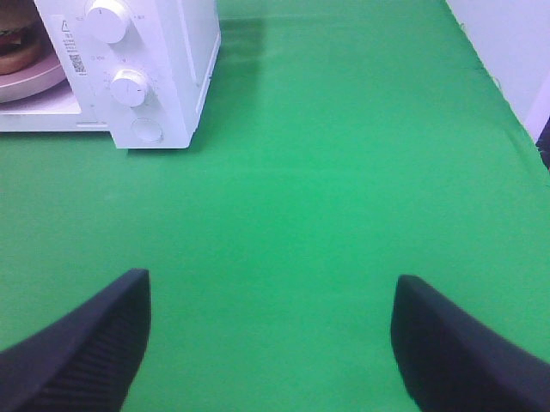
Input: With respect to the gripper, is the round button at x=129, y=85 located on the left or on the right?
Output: My answer: left.
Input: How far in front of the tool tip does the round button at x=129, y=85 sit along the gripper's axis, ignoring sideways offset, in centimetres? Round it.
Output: Something like 37 cm.
